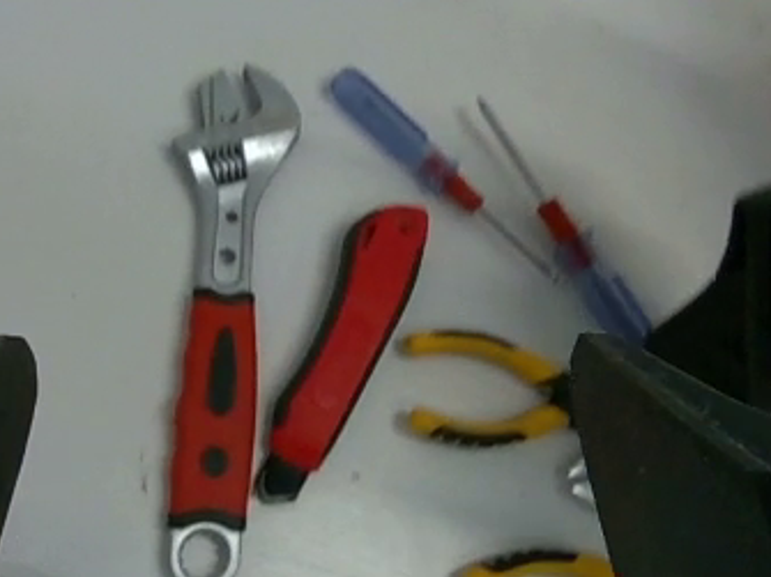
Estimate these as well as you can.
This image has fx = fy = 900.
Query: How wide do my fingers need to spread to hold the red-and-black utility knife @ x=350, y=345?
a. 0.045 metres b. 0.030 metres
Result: b
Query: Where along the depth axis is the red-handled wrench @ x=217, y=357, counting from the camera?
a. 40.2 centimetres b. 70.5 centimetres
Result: a
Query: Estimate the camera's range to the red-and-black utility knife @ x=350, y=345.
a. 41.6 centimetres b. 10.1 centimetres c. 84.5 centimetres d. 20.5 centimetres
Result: a
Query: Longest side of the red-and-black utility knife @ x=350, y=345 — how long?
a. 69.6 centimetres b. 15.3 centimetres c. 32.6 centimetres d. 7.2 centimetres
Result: b
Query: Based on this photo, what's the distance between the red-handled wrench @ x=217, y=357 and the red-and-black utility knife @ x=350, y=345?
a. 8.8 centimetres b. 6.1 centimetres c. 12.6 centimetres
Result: b
